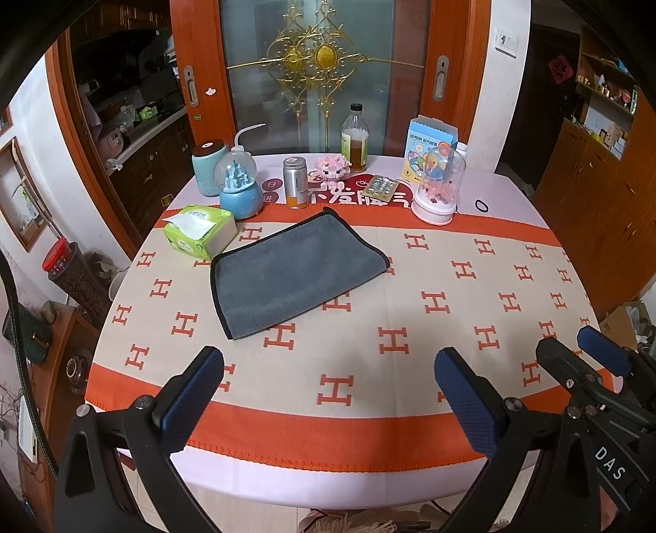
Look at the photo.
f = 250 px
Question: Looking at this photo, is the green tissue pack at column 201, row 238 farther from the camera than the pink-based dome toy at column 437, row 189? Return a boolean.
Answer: false

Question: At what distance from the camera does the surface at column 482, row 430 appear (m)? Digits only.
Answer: 0.064

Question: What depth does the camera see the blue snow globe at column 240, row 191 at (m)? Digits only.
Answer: 0.495

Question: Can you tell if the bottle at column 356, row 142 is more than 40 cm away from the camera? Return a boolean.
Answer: true

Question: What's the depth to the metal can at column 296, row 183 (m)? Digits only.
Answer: 0.514

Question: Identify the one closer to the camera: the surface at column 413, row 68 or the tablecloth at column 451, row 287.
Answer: tablecloth at column 451, row 287

